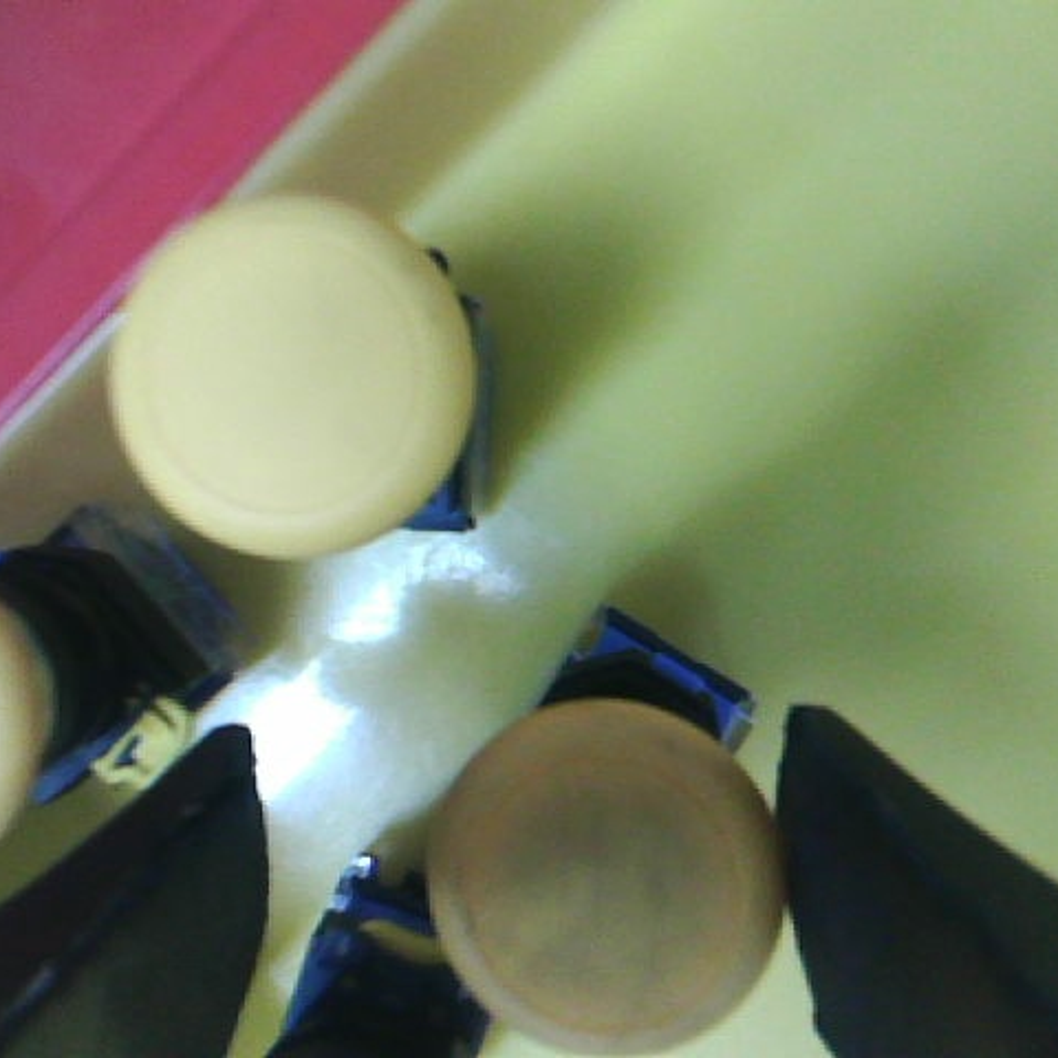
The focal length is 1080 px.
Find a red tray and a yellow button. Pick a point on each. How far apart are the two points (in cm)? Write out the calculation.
Red tray: pixel (18, 144), depth: about 19.3 cm
Yellow button: pixel (292, 373), depth: about 11.5 cm
Offset in the image plane: about 8.1 cm
Depth offset = 19.3 - 11.5 = 7.8 cm
Distance = sqrt(offset in the image plane^2 + depth offset^2) = sqrt(8.1^2 + 7.8^2) = 11.2 cm
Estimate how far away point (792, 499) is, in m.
0.186
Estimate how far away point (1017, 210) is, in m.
0.182
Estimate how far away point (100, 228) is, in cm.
16.4
